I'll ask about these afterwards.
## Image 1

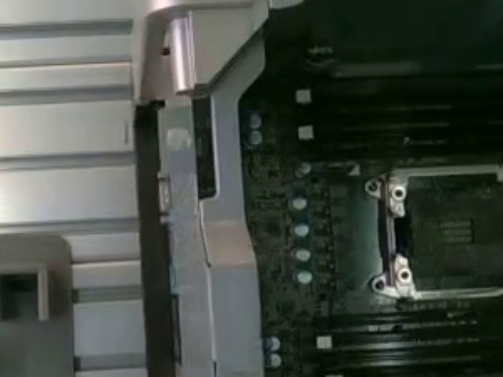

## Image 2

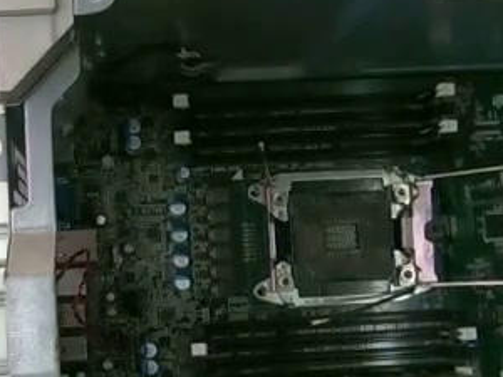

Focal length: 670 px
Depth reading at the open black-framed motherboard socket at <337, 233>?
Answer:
approx. 15.3 inches
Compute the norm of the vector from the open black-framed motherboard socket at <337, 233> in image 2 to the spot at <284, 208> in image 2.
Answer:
approx. 1.3 inches
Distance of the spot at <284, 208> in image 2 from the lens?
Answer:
approx. 15.2 inches
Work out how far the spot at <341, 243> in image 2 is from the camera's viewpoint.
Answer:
approx. 15.3 inches
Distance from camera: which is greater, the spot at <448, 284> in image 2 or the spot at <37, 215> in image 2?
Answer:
the spot at <448, 284> in image 2
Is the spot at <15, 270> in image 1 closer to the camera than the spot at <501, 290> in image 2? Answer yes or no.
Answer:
yes
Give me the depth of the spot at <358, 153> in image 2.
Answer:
approx. 15.7 inches
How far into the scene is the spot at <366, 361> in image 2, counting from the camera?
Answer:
approx. 15.0 inches
